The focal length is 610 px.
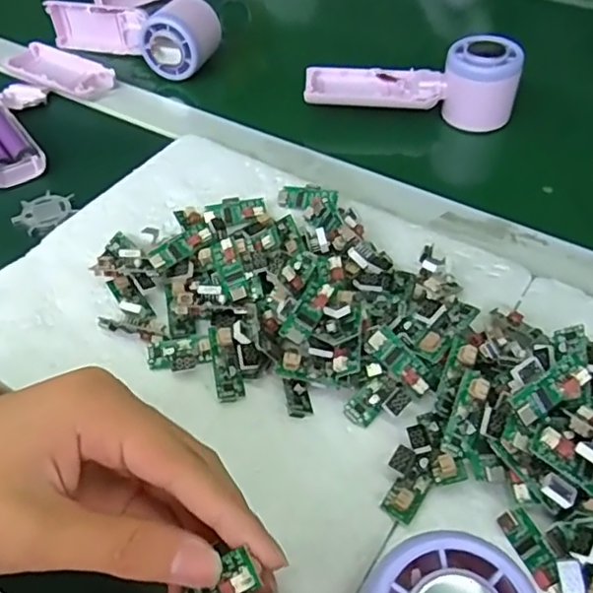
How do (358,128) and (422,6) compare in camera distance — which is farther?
(422,6)

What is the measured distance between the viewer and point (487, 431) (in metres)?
0.271

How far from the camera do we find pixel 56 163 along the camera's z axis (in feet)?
1.538

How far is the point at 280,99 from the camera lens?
102.9 cm

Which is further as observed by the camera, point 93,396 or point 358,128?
point 358,128

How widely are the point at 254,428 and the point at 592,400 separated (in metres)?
0.155

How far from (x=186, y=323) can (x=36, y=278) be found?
10.1 centimetres

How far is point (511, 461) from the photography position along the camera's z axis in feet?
0.876

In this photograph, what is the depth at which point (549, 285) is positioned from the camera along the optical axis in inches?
13.90

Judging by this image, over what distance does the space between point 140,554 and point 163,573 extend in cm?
1.1

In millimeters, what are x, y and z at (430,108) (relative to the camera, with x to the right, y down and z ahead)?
(108, -151, 489)

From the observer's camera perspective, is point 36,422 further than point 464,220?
No

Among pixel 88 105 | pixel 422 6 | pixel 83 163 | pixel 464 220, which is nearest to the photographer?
pixel 464 220

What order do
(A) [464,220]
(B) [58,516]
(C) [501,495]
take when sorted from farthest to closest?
(A) [464,220], (C) [501,495], (B) [58,516]

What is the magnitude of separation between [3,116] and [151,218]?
0.610 feet

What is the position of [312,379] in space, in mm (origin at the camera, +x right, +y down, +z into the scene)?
(8, 41, 300)

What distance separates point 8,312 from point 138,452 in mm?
184

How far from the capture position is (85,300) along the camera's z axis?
13.90 inches

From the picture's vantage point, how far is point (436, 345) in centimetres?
29.4

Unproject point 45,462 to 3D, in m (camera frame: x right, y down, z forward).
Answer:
(-0.085, 0.056, 0.205)

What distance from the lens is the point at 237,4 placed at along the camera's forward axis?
675 mm

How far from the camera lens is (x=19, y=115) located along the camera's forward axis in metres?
0.500

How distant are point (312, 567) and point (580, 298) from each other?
212 millimetres
